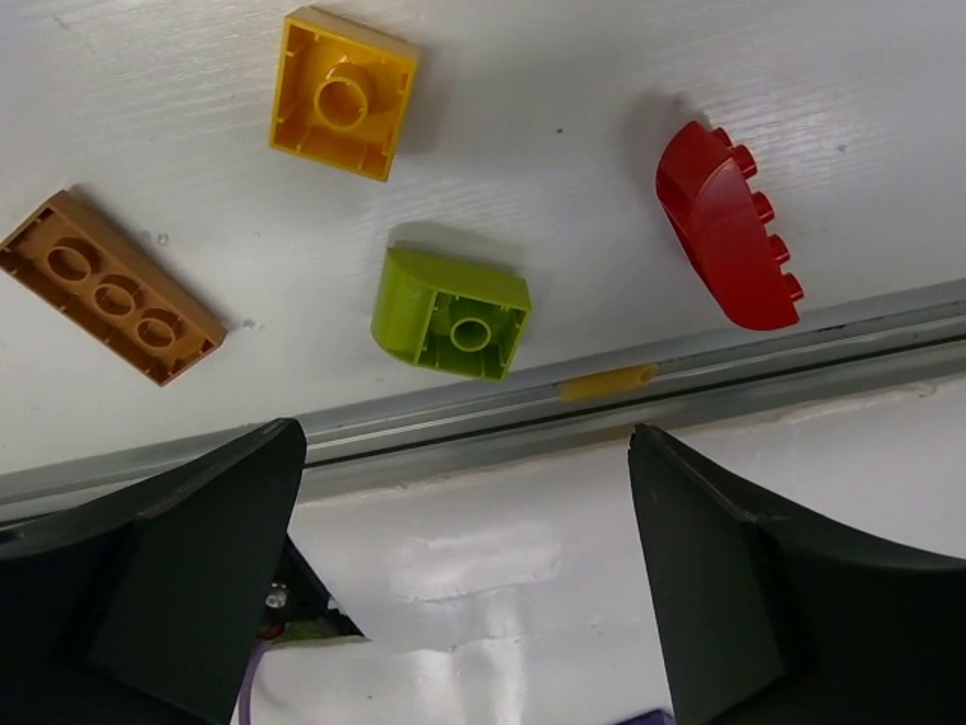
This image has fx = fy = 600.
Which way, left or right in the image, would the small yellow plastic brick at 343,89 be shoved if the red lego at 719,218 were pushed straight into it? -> left
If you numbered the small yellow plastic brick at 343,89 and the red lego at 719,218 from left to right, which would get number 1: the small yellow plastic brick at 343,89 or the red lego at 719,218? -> the small yellow plastic brick
